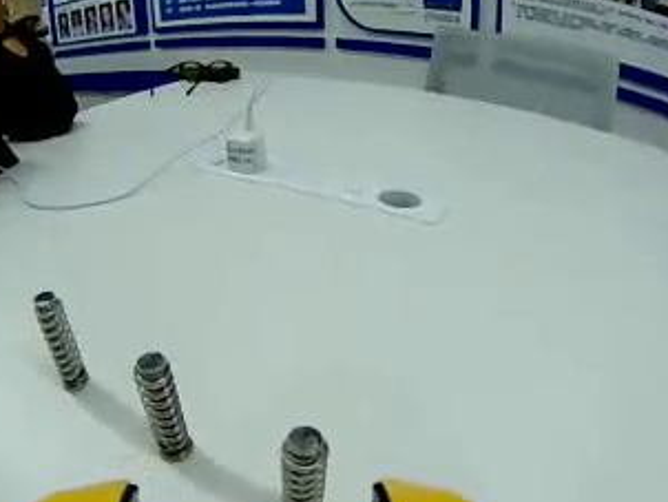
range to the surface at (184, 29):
249.8 cm
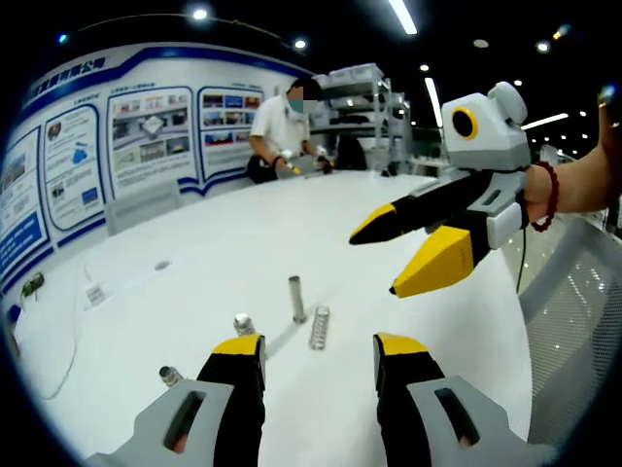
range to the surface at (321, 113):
229.6 cm
